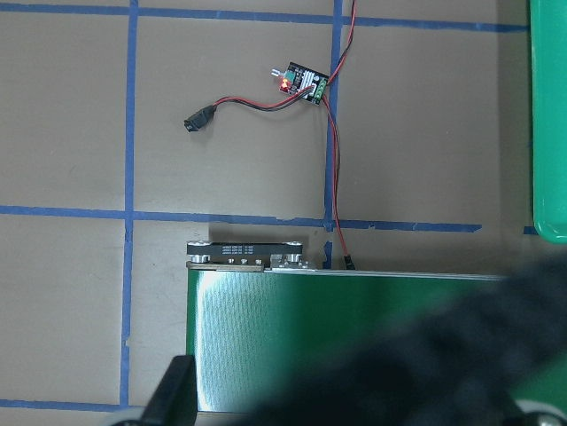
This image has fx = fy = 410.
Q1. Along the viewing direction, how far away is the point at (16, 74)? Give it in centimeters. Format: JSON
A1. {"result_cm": 48.9}

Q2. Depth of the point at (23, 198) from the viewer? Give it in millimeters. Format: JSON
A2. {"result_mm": 495}

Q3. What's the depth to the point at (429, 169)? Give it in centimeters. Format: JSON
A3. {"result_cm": 49.4}

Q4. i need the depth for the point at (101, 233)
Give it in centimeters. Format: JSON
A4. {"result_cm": 49.7}

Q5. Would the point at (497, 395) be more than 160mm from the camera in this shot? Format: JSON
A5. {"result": false}

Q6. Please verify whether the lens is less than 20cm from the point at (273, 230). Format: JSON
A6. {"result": false}

